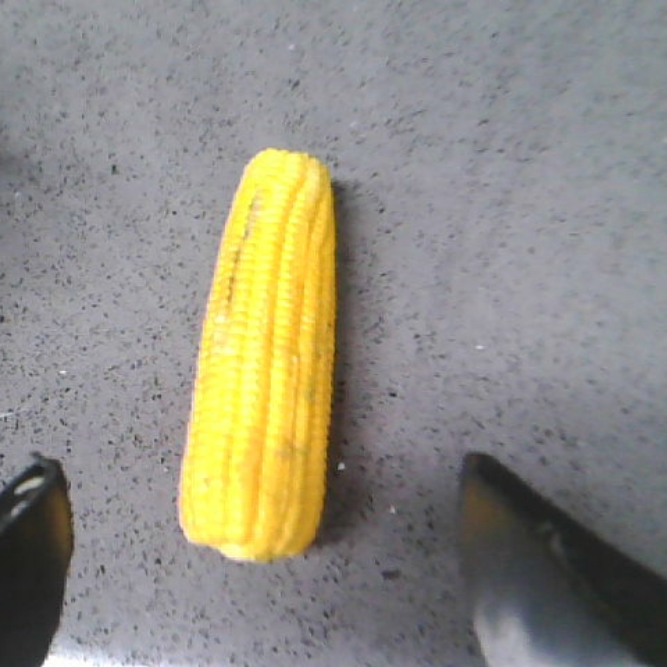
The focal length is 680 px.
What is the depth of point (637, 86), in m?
0.31
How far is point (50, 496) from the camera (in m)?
0.11
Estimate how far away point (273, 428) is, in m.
0.22
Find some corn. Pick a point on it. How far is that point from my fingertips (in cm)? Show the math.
Where the fingertips would meet: at (265, 503), depth ≈ 11.7 cm
Corn: at (253, 466), depth ≈ 21.9 cm
Forward = object depth - fingertip depth = 21.9 - 11.7 = 10.2 cm
Right of the fingertips ≈ -0.3 cm
Down from the fingertips ≈ 1.5 cm
Straight-line distance = sqrt(forward^2 + right^2 + down^2) = sqrt(10.2^2 + (-0.3)^2 + 1.5^2) = 10.3 cm
